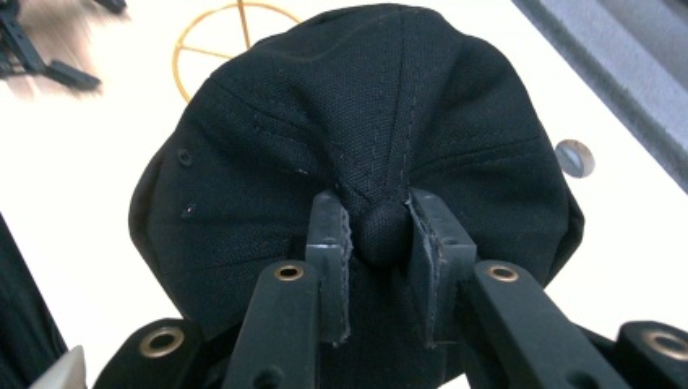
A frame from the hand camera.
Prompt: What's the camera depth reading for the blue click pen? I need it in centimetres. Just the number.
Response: Not visible

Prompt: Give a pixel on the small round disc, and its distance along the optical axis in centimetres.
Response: column 575, row 156, 39.8 centimetres

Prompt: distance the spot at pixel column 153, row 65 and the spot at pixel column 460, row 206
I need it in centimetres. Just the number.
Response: 36.6

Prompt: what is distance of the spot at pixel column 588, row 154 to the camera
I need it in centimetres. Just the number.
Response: 40.1

